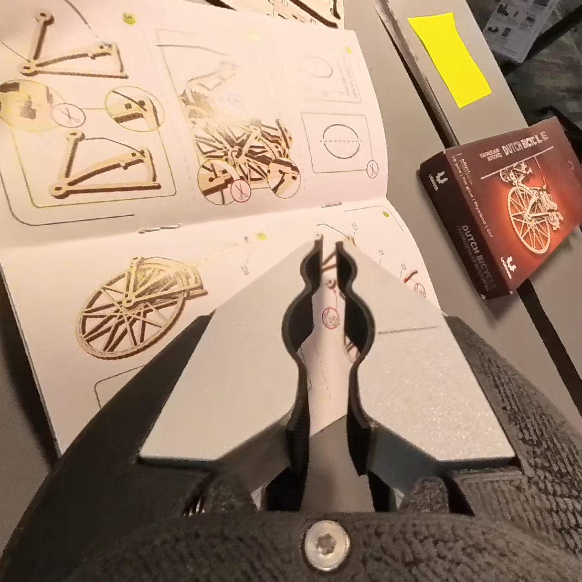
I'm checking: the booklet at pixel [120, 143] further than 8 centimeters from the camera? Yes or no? yes
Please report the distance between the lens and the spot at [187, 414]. 7.5 centimeters
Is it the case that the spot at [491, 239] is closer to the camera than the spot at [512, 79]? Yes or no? yes
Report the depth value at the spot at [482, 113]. 30.5 centimeters
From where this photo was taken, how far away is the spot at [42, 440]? 10.5 centimeters
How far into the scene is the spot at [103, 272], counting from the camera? 12.2 centimeters
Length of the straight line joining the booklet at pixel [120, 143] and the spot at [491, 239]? 19.3 centimeters
